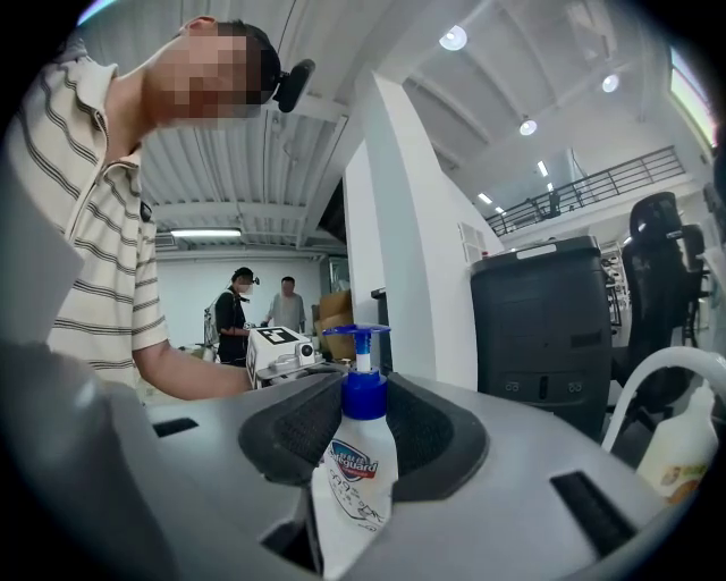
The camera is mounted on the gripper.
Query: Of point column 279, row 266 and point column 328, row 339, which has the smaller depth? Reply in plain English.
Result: Point column 328, row 339 sits closer.
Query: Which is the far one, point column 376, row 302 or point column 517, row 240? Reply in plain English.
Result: I'd go with point column 517, row 240.
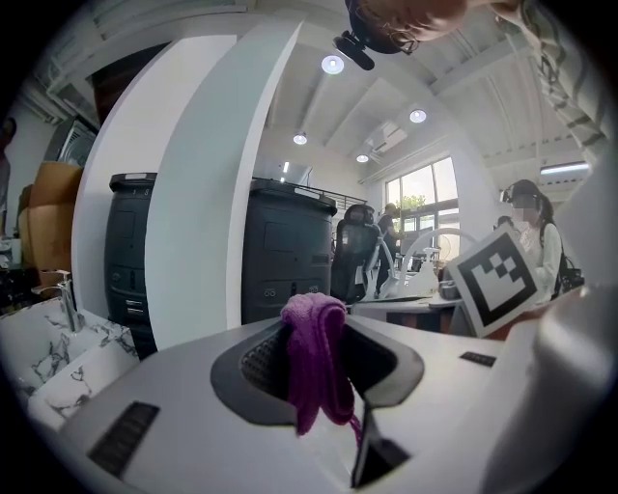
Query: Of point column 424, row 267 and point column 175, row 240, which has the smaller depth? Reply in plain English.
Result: Point column 175, row 240 sits closer.
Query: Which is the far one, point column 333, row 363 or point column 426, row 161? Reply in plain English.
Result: I'd go with point column 426, row 161.
